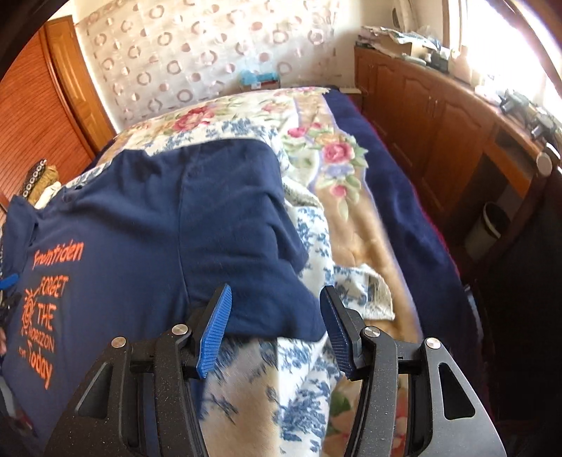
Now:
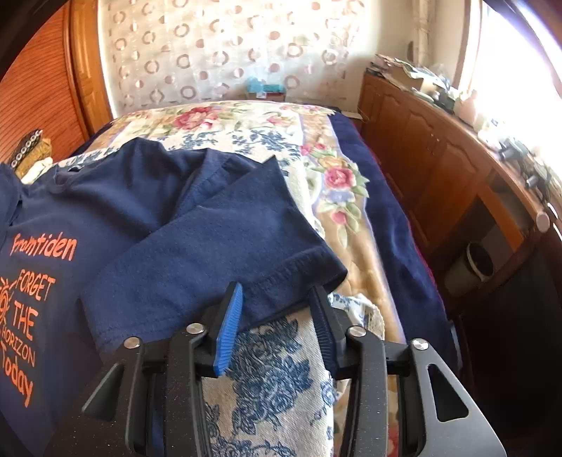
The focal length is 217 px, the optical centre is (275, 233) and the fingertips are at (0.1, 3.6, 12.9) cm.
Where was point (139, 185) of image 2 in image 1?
[130, 190]
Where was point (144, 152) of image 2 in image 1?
[131, 161]
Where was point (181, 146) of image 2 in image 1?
[163, 149]
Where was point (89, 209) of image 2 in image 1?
[93, 217]
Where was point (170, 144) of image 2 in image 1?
[154, 149]
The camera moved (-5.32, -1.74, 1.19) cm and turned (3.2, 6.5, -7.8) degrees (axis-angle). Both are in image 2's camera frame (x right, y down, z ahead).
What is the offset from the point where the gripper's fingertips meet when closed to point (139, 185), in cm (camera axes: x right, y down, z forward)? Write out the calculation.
In image 1: (130, 190)
Lens distortion: too large to triangulate
Depth by eye ~ 19.0 cm
Right of the camera ~ -14.1 cm
Down from the camera ~ -4.9 cm
From the fingertips = (right, down, depth) - fingertips = (-14.1, -4.9, 19.0) - (0.1, 3.6, 12.9) = (-14.2, -8.5, 6.1) cm
Between the fingers? no
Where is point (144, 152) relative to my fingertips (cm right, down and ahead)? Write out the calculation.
In image 1: (131, 161)
Lens distortion: too large to triangulate
Depth by eye ~ 20.6 cm
Right of the camera ~ -15.1 cm
Down from the camera ~ -9.3 cm
From the fingertips = (right, down, depth) - fingertips = (-15.1, -9.3, 20.6) - (0.1, 3.6, 12.9) = (-15.2, -12.9, 7.7) cm
Between the fingers? no
